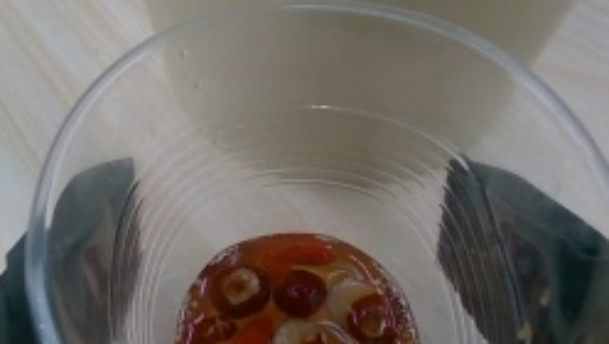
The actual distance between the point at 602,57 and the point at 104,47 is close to 19 cm.
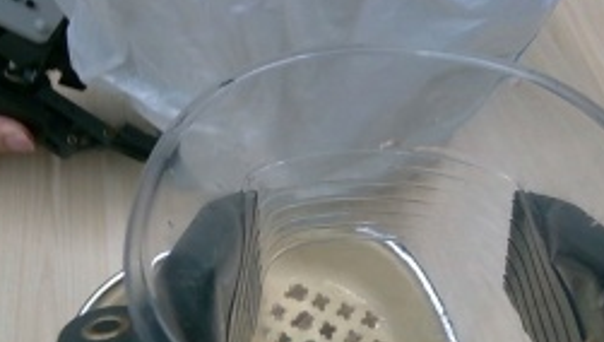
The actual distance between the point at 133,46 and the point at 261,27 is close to 7 cm.
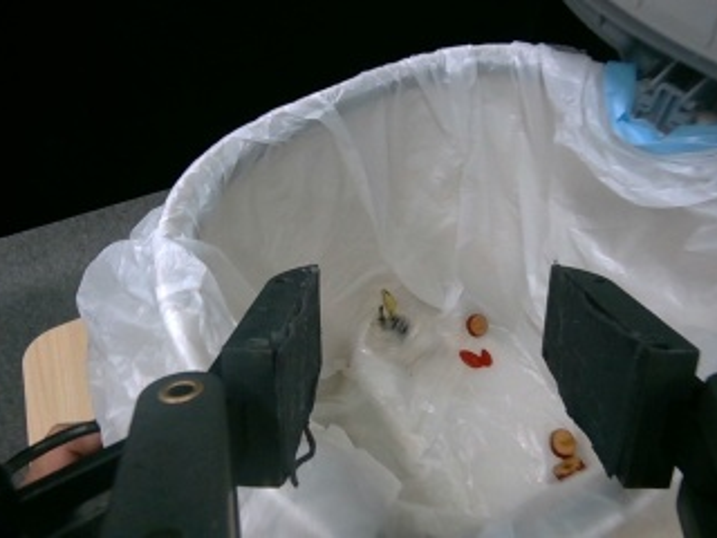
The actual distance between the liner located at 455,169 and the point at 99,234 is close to 130 cm.
